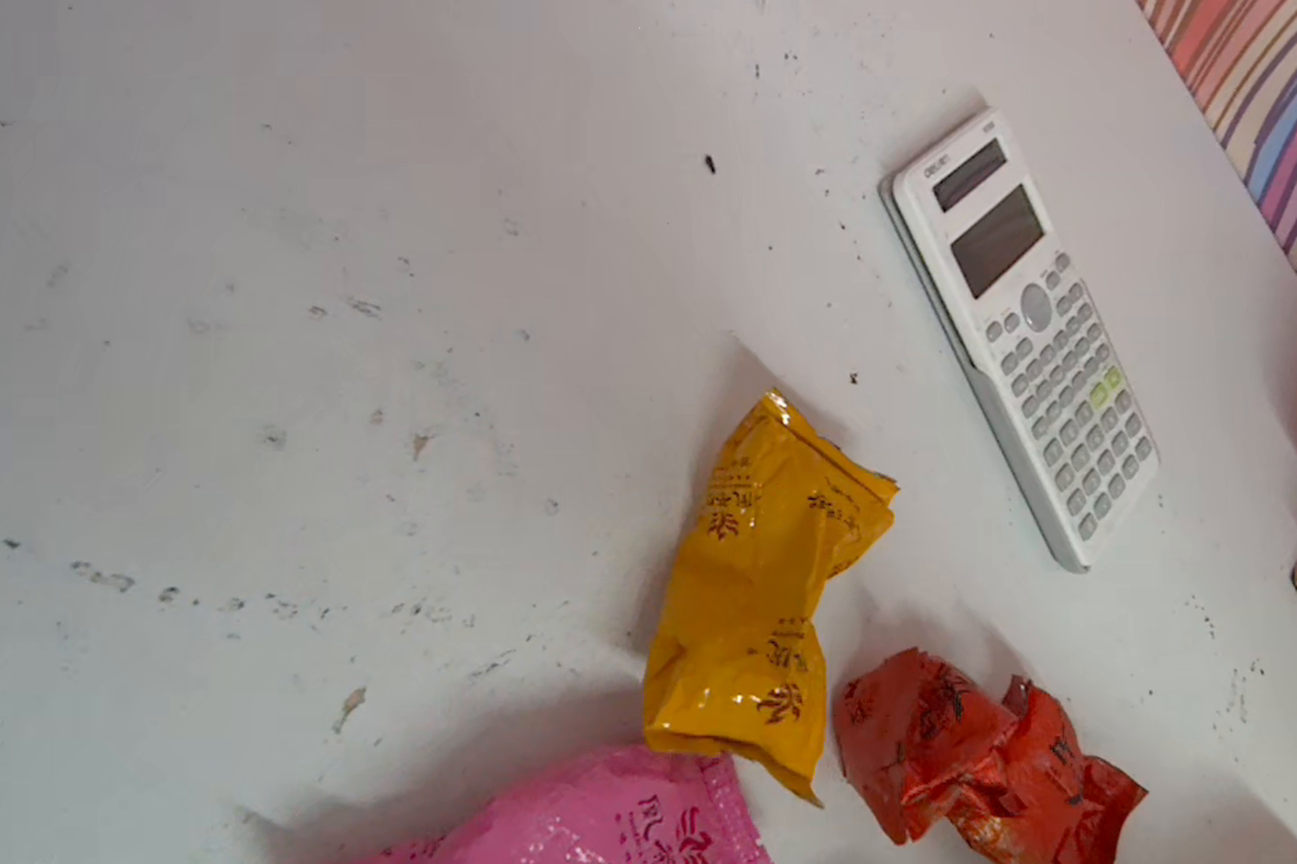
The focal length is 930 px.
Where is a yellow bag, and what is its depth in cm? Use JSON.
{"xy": [796, 511], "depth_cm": 26.1}
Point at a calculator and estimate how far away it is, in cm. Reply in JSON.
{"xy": [989, 258], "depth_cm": 36.7}
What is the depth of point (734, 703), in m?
0.238
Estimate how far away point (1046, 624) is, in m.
0.383
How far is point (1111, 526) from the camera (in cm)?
39.0
